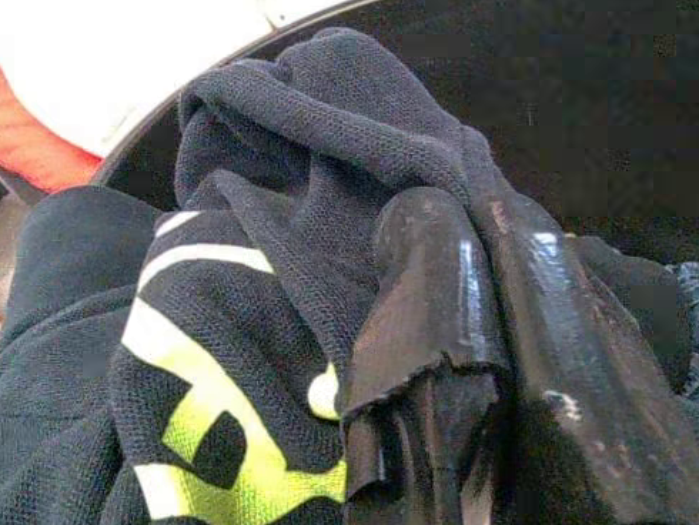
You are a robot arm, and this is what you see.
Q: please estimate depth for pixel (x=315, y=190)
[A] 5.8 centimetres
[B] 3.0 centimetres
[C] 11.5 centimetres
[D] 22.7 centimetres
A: C
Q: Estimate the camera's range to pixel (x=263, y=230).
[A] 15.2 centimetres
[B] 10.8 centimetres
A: B
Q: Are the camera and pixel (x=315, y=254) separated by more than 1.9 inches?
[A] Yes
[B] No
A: A
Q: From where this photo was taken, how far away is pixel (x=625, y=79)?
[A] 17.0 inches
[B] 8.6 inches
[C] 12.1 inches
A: C
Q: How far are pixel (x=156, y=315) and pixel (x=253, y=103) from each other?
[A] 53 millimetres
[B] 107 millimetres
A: A
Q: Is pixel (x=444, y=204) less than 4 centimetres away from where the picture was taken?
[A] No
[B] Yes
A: A
